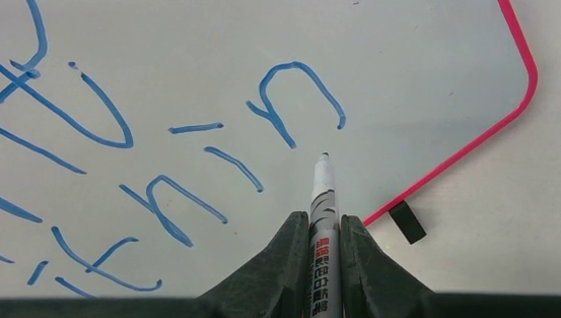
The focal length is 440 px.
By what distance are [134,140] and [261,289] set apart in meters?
0.187

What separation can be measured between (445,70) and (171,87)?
0.508ft

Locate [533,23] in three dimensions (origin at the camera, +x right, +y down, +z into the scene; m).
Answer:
(0.173, -0.093, 0.284)

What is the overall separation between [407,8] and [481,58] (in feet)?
0.176

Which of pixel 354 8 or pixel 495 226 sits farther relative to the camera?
pixel 495 226

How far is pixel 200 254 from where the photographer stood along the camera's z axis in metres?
0.285

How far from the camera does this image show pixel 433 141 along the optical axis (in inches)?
10.35

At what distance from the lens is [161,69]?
0.239 metres

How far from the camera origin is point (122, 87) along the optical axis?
0.770 feet

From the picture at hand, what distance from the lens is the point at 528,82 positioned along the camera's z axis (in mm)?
252

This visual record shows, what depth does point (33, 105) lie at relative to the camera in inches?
8.88

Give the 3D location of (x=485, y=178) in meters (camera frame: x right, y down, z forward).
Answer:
(0.140, 0.013, 0.285)

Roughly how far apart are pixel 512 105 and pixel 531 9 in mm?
81

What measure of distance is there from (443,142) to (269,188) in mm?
111

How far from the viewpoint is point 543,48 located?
280 millimetres

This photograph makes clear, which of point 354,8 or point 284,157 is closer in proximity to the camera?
point 354,8

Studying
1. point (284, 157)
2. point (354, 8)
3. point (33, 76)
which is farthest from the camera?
point (284, 157)

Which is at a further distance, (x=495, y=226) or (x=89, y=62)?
(x=495, y=226)

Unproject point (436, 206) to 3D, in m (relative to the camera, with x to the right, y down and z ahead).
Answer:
(0.108, 0.033, 0.294)

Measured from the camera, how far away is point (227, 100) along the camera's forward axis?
25.3 cm

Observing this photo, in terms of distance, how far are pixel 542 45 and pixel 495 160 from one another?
0.084m

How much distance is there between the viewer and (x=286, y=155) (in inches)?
10.46

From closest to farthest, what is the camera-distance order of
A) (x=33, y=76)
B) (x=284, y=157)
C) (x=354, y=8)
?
1. (x=33, y=76)
2. (x=354, y=8)
3. (x=284, y=157)
